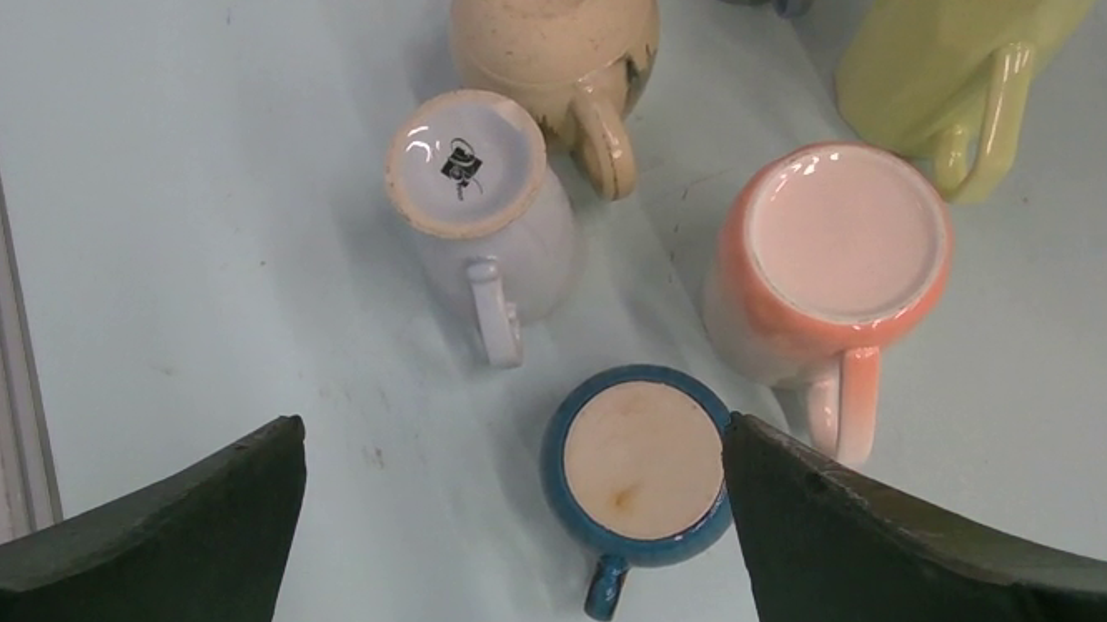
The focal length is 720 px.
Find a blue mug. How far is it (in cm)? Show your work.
Location: (631, 453)
Edges: (609, 369), (674, 563)
Size in pixels = √((674 - 609)² + (563 - 369)²) = 205 px
Physical size ≈ 8.0 cm
Depth = focal length × physical size / size in pixels = 720 × 8.0 / 205 = 28.1 cm
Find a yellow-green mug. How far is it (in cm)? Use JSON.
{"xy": [984, 4], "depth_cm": 26.9}
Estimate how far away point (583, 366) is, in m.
0.36
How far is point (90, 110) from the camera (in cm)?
43.4
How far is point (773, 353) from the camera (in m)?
0.29
